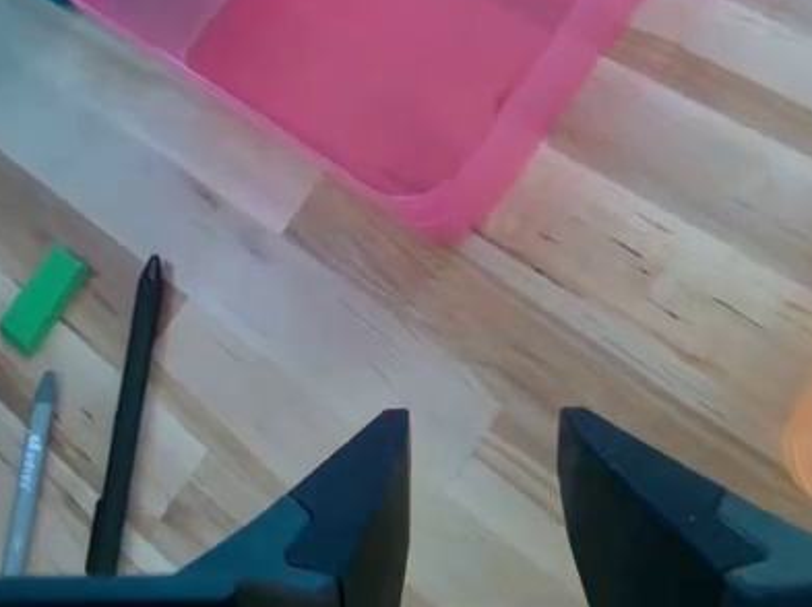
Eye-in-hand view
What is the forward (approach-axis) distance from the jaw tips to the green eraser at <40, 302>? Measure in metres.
0.185 m from the fingertips.
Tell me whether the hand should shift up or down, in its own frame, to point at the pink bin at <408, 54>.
Move up.
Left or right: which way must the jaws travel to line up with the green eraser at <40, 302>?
Left, judging by the image.
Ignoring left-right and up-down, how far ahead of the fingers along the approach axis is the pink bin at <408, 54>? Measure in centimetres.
Estimated 21.8 cm.
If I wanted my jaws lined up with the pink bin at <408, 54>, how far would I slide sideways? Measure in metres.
It's 0.020 m left.
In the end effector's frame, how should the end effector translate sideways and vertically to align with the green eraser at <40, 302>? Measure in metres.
Go 0.185 m left and 0.041 m down.
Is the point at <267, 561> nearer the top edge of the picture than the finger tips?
No.
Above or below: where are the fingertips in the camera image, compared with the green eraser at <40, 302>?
In the camera image, the fingertips are below the green eraser at <40, 302>.
